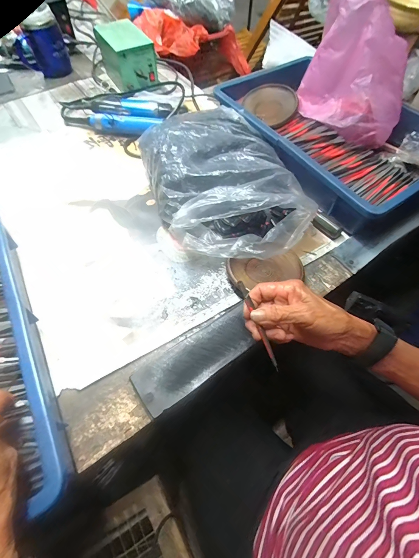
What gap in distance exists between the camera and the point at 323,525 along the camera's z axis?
257 millimetres

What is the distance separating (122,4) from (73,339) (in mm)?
1079

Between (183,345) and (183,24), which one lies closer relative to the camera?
(183,345)

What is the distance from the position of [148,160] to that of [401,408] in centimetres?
57.3

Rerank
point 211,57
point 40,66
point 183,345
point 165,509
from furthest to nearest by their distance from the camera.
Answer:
1. point 211,57
2. point 40,66
3. point 165,509
4. point 183,345

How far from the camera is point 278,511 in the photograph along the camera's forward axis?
0.337 metres

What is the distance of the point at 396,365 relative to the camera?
1.028 feet

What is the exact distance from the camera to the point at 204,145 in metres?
0.467

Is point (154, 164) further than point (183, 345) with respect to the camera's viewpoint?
Yes

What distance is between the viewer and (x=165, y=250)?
46.1 centimetres

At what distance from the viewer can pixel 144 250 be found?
461 mm

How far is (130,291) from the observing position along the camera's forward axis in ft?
1.359

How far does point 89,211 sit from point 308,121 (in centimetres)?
45.5

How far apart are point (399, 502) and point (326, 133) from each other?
1.795 feet

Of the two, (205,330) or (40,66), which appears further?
(40,66)

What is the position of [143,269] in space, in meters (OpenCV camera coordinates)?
(-0.104, -0.015, 0.439)

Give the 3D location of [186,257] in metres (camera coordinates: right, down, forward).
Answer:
(-0.037, -0.036, 0.456)

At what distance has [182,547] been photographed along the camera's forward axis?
39.9cm

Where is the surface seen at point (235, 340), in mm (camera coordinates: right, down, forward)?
(35, 82, 368)

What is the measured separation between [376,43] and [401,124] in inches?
7.52

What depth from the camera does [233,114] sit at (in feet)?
1.721

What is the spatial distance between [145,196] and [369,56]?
17.28 inches

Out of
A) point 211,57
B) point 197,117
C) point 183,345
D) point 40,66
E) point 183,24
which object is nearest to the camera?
point 183,345
